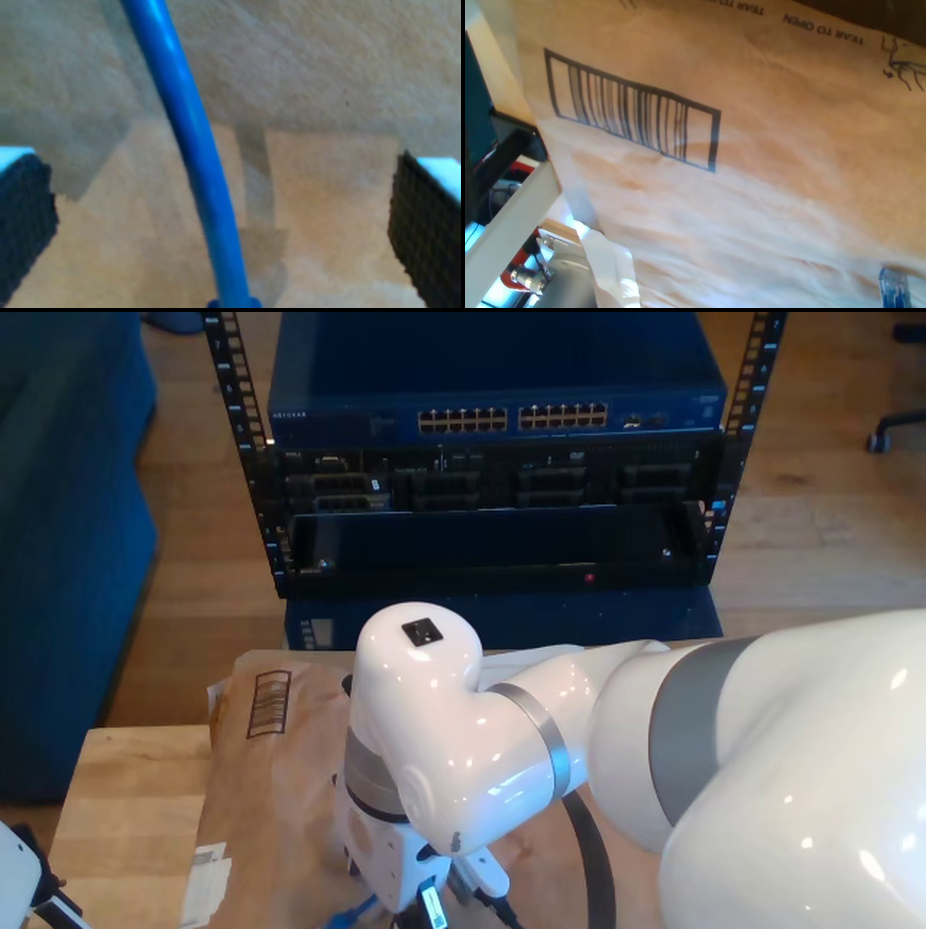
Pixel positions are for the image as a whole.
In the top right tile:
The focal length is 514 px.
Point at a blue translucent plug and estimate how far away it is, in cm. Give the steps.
Pixel: (893, 291)
Edges: (880, 292), (908, 288)
Apparent size = sqrt((908 - 880)^2 + (292 - 288)^2) = 28 px
True size ≈ 1.3 cm
Distance = focal length * true size / apparent size = 514 * 1.3 / 28 = 23.9 cm
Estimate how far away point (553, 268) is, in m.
0.64
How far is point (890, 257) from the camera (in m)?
0.21
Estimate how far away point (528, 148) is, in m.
0.48
